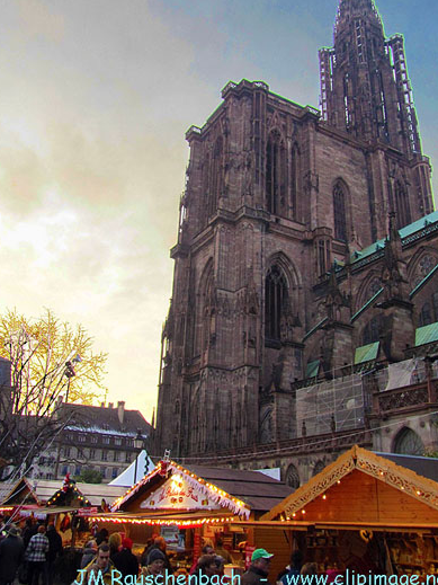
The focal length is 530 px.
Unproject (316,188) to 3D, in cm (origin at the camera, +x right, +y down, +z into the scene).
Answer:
(825, -873, 4425)

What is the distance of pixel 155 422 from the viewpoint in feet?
135

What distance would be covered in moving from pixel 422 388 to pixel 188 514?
32.7 feet

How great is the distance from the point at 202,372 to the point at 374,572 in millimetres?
27425

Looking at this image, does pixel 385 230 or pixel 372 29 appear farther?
pixel 372 29

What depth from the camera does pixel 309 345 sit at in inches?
1454

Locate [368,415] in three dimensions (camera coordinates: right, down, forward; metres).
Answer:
(5.41, 4.43, 19.13)

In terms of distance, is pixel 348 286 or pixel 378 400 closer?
pixel 378 400

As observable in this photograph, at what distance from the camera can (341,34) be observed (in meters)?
61.8

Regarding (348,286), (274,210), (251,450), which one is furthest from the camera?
(274,210)

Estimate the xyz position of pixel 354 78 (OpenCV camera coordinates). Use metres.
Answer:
(14.80, -23.44, 57.26)

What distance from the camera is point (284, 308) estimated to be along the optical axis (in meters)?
39.0

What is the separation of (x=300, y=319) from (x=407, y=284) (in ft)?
39.5

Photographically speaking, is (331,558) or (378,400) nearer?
(331,558)

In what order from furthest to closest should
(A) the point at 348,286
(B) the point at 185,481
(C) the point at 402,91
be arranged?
(C) the point at 402,91 → (A) the point at 348,286 → (B) the point at 185,481

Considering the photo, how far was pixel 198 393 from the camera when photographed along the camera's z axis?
36568 mm

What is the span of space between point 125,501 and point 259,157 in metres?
32.5

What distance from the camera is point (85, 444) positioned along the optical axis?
57401 millimetres

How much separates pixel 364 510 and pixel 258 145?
37.0 meters

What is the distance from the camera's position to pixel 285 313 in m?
36.1

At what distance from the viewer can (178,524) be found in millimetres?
11300

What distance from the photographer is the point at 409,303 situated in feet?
90.0

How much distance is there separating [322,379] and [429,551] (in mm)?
22511
